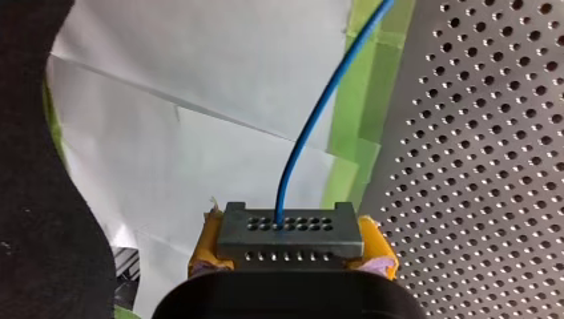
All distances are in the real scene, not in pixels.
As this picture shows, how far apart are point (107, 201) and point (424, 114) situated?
470 mm

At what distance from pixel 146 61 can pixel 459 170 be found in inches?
13.89

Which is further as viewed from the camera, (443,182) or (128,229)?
(128,229)

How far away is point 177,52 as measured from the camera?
0.436m

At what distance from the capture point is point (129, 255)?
672 millimetres

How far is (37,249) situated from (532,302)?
0.581m

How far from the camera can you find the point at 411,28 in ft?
1.113

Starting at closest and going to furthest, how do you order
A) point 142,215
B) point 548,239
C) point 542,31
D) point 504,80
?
point 542,31, point 504,80, point 548,239, point 142,215

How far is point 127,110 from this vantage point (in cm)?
49.5

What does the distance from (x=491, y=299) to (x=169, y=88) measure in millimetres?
425

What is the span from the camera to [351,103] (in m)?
0.385

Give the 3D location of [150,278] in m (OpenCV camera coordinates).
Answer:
(-0.220, 0.179, 0.667)

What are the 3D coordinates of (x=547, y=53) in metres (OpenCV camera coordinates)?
(0.206, -0.092, 0.314)

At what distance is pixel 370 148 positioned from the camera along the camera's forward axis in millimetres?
399

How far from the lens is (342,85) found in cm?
38.1

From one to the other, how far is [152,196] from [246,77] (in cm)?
24.8

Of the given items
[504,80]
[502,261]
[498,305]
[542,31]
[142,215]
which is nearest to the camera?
[542,31]

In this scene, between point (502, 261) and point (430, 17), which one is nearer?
point (430, 17)

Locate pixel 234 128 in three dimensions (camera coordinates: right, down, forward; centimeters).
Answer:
(-5.5, -4.7, 44.6)

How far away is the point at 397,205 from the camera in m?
0.420

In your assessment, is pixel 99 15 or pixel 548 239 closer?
pixel 548 239

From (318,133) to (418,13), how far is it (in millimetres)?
143

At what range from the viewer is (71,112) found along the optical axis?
532mm
